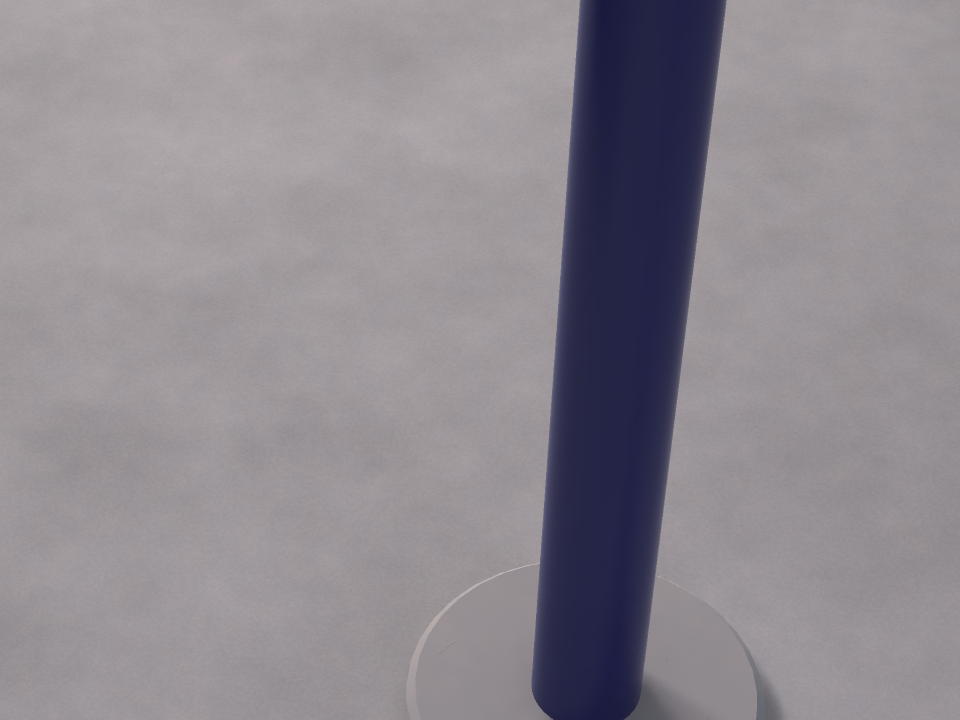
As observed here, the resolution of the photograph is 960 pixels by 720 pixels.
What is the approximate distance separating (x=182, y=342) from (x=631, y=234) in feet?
0.76

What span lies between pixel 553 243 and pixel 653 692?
17.7cm

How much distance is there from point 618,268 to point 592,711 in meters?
0.13

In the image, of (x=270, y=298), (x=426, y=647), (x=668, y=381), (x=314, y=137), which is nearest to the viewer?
(x=668, y=381)

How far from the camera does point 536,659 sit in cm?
48.6

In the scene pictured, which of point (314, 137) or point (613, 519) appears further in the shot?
point (314, 137)

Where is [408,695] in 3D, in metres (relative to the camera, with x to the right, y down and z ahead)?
(-0.017, 0.078, 0.496)

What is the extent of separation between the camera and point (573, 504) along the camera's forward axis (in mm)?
443

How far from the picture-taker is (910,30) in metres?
0.72

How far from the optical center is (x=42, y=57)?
27.47 inches

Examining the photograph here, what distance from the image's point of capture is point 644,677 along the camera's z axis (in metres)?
0.50

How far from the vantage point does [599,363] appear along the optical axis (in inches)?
16.35

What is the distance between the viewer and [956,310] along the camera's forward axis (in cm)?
61.6

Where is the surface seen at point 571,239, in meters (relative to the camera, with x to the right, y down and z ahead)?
(0.017, -0.023, 0.403)

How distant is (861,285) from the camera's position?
2.044 feet

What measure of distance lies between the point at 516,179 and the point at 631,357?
0.819 ft

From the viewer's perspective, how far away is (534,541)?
0.54 metres

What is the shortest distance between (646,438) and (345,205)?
0.23 meters

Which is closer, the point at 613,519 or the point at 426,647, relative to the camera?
the point at 613,519

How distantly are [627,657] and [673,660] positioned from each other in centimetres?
3.2

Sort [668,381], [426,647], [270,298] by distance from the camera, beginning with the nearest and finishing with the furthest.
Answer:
[668,381], [426,647], [270,298]

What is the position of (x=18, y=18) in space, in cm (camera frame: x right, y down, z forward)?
(-15.4, -11.4, 71.5)
